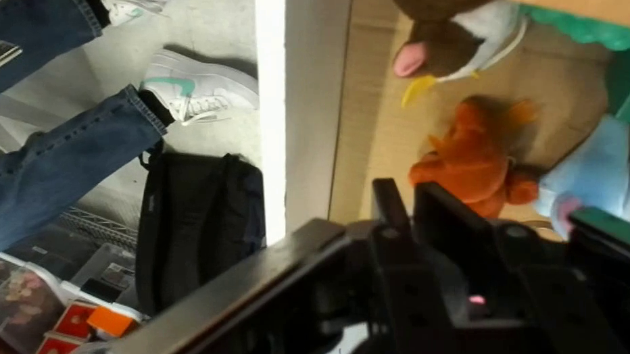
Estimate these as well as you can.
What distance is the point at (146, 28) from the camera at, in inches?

40.6 in.

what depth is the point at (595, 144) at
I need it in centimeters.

24.6 cm.

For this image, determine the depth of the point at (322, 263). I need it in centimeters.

11.3 cm.

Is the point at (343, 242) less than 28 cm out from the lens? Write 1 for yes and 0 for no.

1

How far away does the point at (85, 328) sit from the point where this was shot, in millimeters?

1456 mm.

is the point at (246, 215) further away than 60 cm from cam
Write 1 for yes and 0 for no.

1

